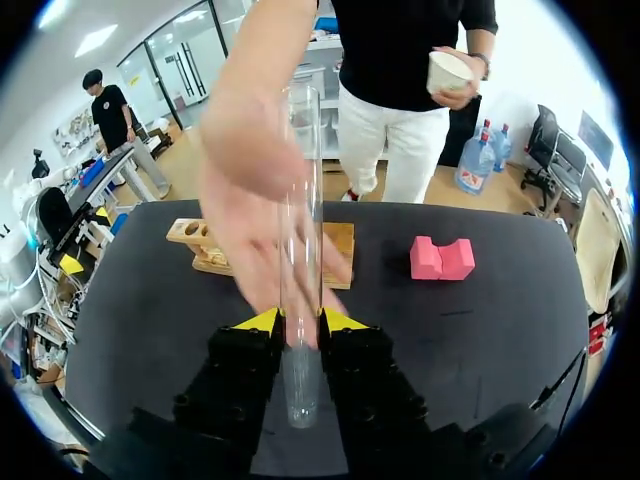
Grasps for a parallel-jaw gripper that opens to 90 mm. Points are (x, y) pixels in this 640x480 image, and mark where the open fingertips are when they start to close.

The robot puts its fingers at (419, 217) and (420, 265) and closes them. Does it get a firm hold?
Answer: No

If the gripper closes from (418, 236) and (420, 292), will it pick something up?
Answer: Yes

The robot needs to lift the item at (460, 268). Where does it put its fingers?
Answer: [[436, 244], [441, 285]]

